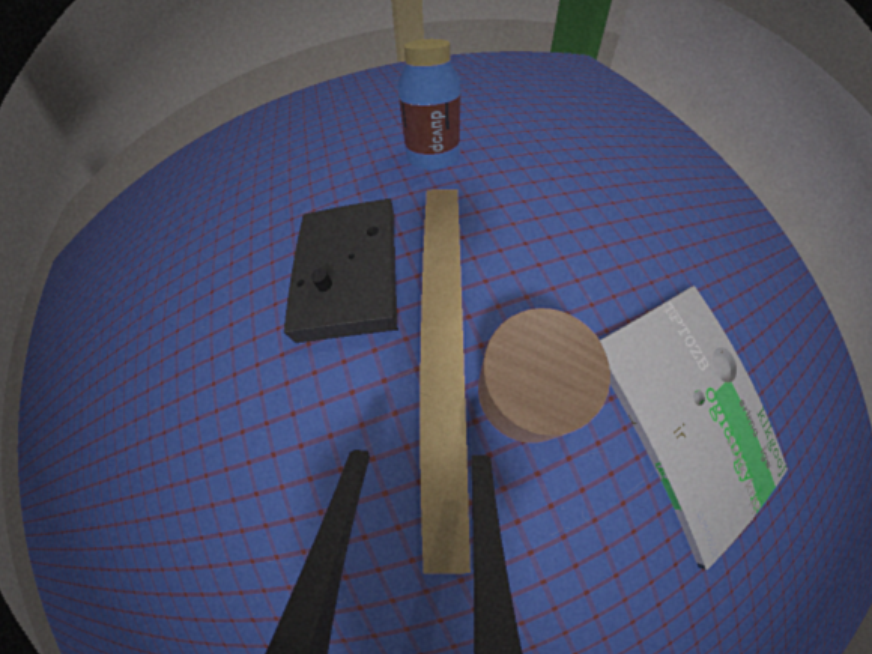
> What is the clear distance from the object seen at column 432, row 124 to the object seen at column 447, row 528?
1.5 in
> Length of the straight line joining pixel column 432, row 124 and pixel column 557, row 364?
7.2 in
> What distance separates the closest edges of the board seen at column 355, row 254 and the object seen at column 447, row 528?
0.6 in
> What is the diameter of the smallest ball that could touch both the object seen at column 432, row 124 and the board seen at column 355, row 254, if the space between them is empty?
2.2 in
